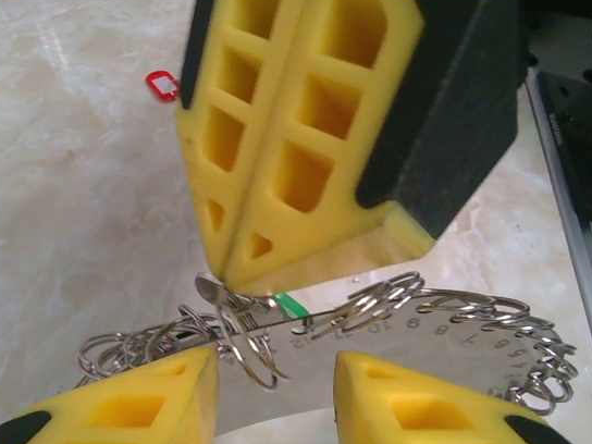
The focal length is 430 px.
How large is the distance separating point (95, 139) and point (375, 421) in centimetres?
32.1

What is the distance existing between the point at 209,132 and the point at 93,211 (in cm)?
22.9

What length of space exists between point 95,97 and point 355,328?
1.097 ft

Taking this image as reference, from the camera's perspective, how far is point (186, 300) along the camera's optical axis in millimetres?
245

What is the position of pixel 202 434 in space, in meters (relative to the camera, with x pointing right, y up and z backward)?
(-0.017, -0.040, -0.079)

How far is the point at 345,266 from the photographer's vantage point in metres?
0.077

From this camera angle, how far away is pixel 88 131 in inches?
12.89

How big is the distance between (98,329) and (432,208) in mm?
212

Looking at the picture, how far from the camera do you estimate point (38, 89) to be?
1.164ft

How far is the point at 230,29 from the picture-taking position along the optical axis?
7.5 cm

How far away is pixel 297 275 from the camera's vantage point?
7.9 centimetres

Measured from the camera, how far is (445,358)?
0.129m

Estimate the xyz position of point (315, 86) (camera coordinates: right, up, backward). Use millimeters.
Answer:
(3, 21, -67)

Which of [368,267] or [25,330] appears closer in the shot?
[368,267]

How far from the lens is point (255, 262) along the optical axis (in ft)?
0.253

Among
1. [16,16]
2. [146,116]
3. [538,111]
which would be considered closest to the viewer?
[146,116]

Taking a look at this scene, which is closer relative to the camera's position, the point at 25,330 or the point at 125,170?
the point at 25,330

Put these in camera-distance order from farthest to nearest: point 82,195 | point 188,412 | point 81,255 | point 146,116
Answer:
point 146,116 → point 82,195 → point 81,255 → point 188,412

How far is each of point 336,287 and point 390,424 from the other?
19.7cm

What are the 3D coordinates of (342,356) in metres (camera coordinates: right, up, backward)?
(0.009, -0.028, -0.089)

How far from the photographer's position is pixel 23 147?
309 mm

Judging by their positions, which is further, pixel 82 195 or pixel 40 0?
pixel 40 0

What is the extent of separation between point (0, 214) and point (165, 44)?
238mm
